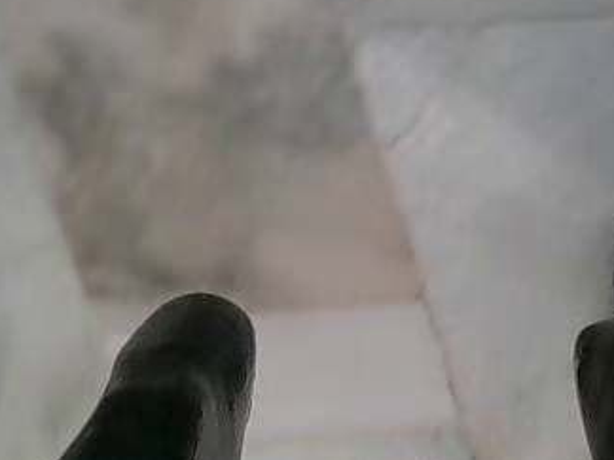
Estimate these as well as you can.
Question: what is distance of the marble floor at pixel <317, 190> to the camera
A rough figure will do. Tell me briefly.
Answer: It's 66 cm away.

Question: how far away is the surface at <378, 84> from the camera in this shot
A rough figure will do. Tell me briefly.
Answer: Looks like 65 cm.

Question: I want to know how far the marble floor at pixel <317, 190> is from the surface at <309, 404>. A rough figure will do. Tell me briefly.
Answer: It comes to 19 cm.

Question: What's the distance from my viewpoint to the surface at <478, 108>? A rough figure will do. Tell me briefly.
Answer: I'd estimate 63 cm.

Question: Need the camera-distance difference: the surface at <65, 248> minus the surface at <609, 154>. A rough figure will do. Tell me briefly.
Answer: The surface at <65, 248> is 14 cm farther back.

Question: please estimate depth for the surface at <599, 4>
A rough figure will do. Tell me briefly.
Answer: Looks like 60 cm.

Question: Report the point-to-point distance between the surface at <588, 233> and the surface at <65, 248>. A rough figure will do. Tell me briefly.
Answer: The distance is about 47 cm.

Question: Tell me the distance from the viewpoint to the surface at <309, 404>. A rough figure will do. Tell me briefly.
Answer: Estimated at 67 cm.

